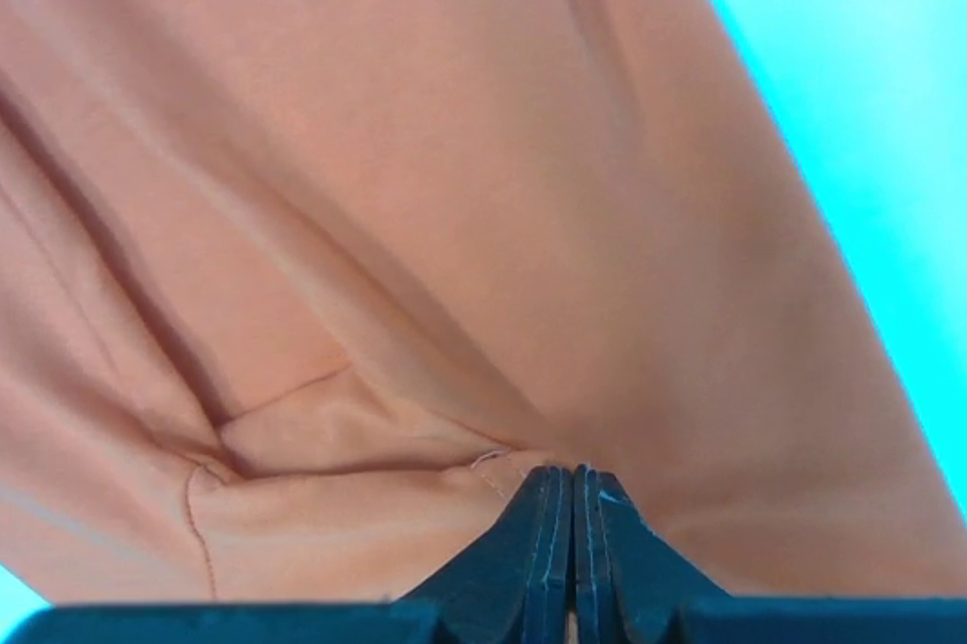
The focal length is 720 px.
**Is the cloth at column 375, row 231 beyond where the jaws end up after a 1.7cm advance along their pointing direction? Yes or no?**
Yes.

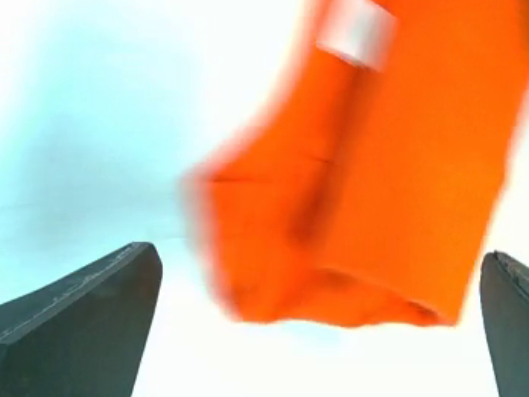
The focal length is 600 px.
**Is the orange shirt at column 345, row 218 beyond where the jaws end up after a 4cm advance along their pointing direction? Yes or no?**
Yes.

